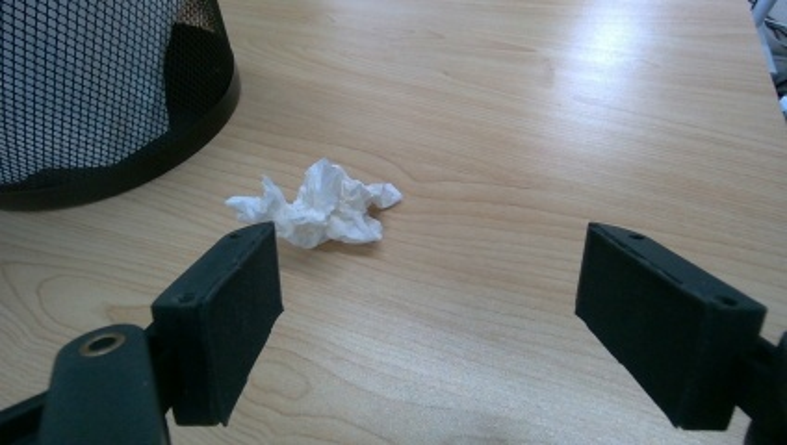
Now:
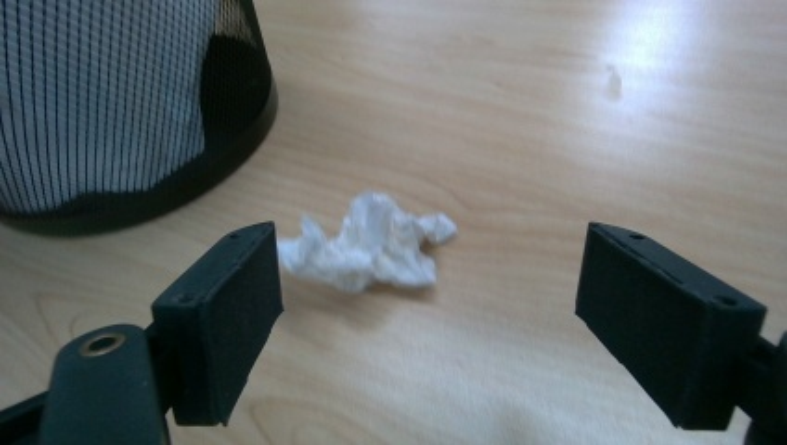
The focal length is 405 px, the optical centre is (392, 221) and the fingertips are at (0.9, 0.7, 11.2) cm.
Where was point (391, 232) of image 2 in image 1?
[341, 196]
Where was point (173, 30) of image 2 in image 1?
[137, 17]
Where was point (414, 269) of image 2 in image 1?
[362, 228]
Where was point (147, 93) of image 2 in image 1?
[112, 75]
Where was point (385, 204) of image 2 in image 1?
[336, 171]
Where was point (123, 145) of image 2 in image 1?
[88, 123]
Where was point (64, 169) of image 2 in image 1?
[30, 144]
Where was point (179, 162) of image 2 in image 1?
[143, 140]
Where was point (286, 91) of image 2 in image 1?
[249, 78]
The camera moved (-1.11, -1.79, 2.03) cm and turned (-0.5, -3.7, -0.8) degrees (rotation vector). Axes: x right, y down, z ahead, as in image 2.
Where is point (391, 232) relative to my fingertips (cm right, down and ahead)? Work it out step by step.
Same point in image 1: (341, 196)
Lens distortion: small
Corrected for the turn = (341, 196) rotated by (0.5, 3.7, 0.8) degrees = (368, 192)
Parallax in y = 192 - 232 = -40 px
Pixels from centre = 192 - 221 = -29 px
Depth = (focal length · move down - pixels from centre · move ahead) / parallax = (405 · (-1.79) - (-29) · 2.03) / (-40) = (-724.95 - (-58.87)) / (-40) = -666.08 / (-40) = 16.7 cm
Right of the camera = (x - centre x) · depth / focal length = (391 - 392) · 16.7 / 405 = 0.0 cm
Down from the camera = (y - centre y) · depth / focal length = (232 - 221) · 16.7 / 405 = 0.5 cm
Offset = (right, down, depth) - fingertips = (0.0, 0.5, 16.7) - (0.9, 0.7, 11.2) = (-0.9, -0.2, 5.5) cm
Between the fingers? no
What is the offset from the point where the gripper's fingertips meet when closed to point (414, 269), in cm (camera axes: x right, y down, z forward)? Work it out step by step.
Same point in image 1: (362, 228)
Lens distortion: small
Corrected for the turn = (362, 228) rotated by (0.5, 3.7, 0.8) degrees = (388, 224)
Parallax in y = 224 - 269 = -45 px
Pixels from centre = 224 - 221 = 3 px
Depth = (focal length · move down - pixels from centre · move ahead) / parallax = (405 · (-1.79) - 3 · 2.03) / (-45) = (-724.95 - 6.09) / (-45) = -731.04 / (-45) = 16.2 cm
Right of the camera = (x - centre x) · depth / focal length = (414 - 392) · 16.2 / 405 = 0.9 cm
Down from the camera = (y - centre y) · depth / focal length = (269 - 221) · 16.2 / 405 = 1.9 cm
Offset = (right, down, depth) - fingertips = (0.9, 1.9, 16.2) - (0.9, 0.7, 11.2) = (0.0, 1.2, 5.0) cm
Between the fingers? no
